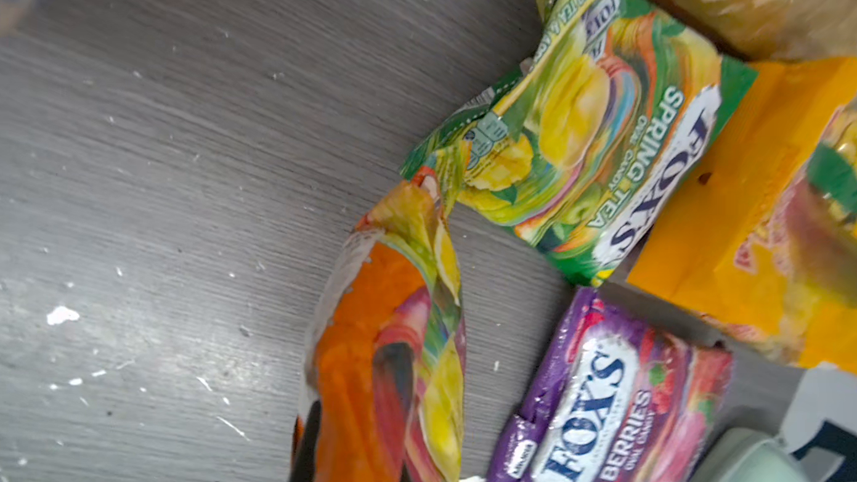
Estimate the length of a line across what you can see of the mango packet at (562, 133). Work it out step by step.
Actual size ~ 12.0 cm
Edge pixels: (504, 225), (646, 1)
Size in the image = sqrt((646 - 504)**2 + (225 - 1)**2) = 265 px
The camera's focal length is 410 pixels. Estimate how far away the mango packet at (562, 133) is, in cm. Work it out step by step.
Depth = focal length * actual size / size in the image = 410 * 12.0 / 265 = 18.6 cm
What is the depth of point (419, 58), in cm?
19.7
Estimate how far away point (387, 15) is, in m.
0.189
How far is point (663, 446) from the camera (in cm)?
24.3
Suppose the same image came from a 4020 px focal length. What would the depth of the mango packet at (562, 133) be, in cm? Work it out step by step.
Depth = focal length * actual size / size in the image = 4020 * 12.0 / 265 = 182.0 cm
